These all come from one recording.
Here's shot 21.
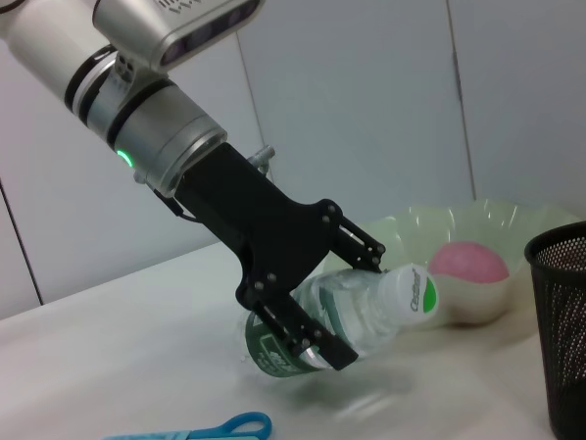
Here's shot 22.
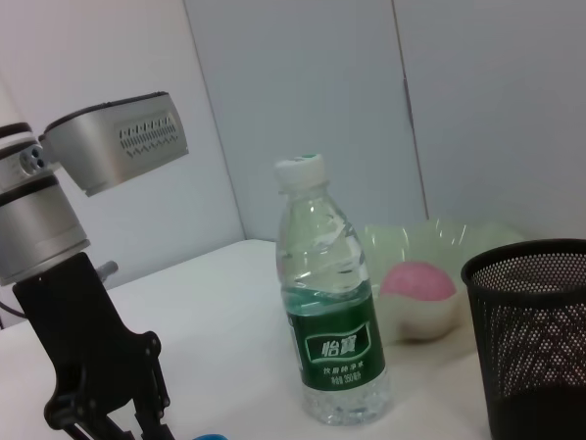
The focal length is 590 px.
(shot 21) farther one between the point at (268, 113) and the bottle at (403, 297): the point at (268, 113)
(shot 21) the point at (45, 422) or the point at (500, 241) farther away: the point at (500, 241)
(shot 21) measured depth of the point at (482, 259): 44.8 centimeters
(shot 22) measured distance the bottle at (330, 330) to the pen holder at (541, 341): 12.6 centimeters
